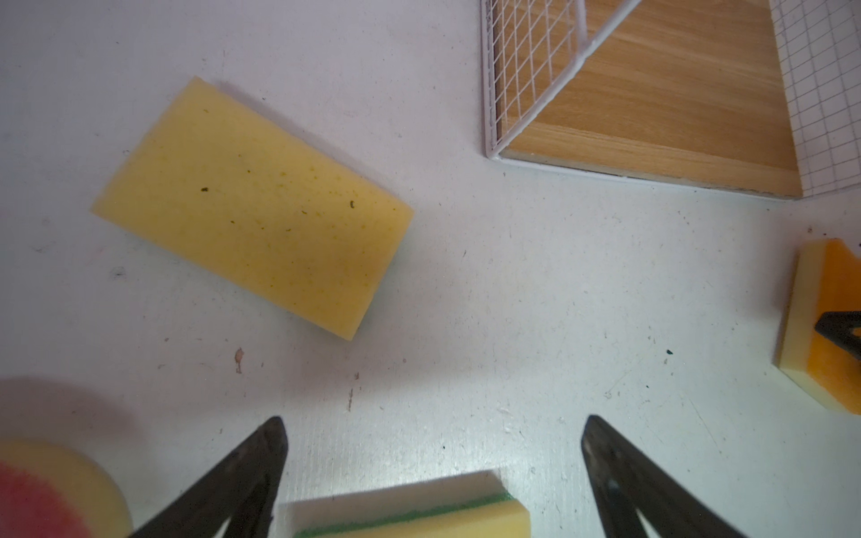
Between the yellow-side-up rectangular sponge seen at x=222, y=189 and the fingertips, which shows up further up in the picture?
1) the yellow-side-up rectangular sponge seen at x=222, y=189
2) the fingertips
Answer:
1) the yellow-side-up rectangular sponge seen at x=222, y=189
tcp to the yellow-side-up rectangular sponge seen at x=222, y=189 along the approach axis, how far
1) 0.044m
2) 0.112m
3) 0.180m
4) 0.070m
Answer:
4) 0.070m
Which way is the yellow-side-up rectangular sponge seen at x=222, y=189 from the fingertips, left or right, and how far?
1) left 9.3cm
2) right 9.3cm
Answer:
1) left 9.3cm
